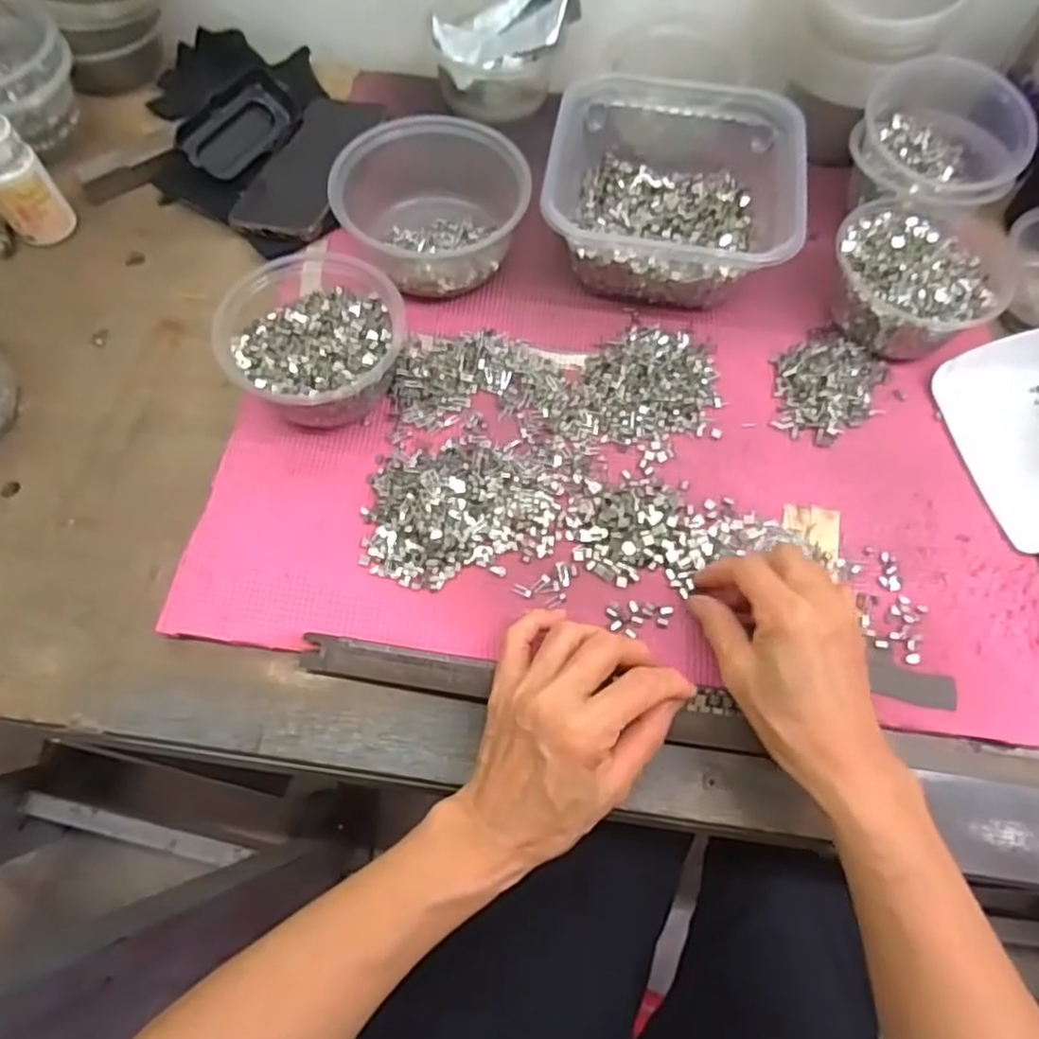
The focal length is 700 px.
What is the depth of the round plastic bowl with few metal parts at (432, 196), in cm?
50.6
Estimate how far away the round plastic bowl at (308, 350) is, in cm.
46.1
